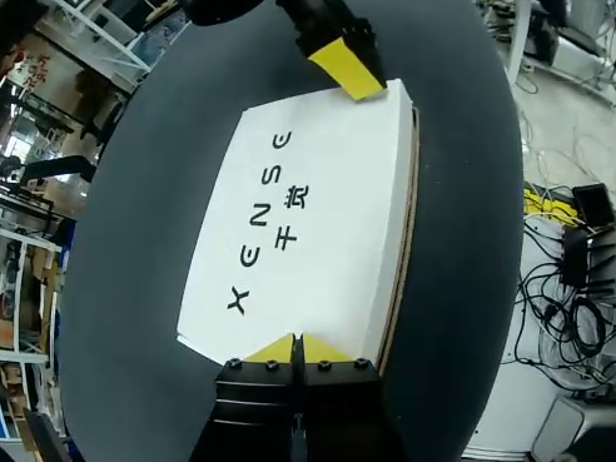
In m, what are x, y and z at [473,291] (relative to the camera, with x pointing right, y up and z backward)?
(0.114, -0.040, -0.152)

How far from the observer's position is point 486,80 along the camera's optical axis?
0.608 feet

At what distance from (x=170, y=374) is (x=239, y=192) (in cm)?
20.9

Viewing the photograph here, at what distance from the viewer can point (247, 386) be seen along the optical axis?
0.070m

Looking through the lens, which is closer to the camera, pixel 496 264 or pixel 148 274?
pixel 496 264

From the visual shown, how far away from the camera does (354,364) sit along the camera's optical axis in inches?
3.24

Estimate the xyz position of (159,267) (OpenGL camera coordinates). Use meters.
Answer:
(-0.170, -0.040, -0.267)

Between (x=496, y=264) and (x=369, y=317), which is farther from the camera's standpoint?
(x=496, y=264)

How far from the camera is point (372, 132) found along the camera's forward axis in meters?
0.146

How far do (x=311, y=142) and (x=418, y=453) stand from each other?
233 mm

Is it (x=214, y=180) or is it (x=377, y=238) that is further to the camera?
(x=214, y=180)

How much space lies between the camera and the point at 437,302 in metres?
0.160

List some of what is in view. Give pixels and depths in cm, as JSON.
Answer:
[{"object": "box", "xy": [306, 215], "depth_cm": 14.3}]

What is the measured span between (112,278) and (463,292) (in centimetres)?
42.5

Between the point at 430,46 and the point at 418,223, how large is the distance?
214 millimetres

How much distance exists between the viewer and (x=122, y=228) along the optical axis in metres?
0.325

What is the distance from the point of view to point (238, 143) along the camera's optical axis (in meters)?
0.203

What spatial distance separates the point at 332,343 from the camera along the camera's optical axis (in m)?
0.112
